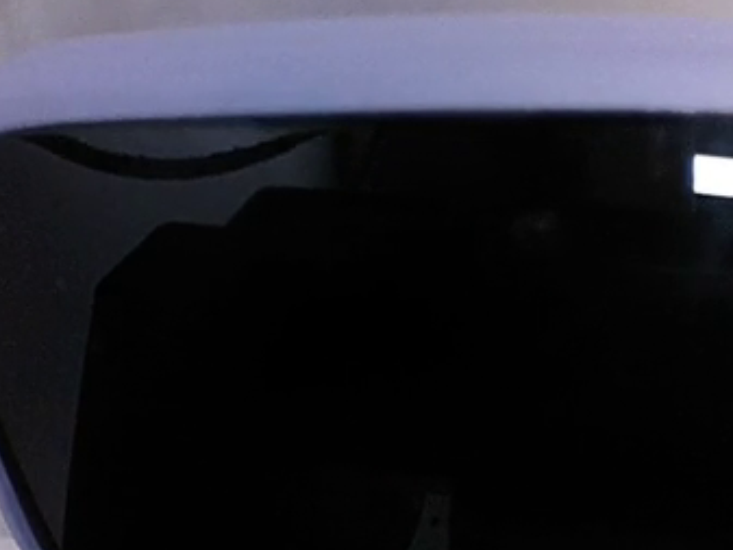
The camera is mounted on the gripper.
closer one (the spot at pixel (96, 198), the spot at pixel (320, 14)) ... spot at pixel (96, 198)
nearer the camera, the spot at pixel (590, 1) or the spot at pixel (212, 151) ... spot at pixel (212, 151)
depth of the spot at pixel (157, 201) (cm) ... 4.2
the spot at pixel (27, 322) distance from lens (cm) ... 4.9
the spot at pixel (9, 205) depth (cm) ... 4.4
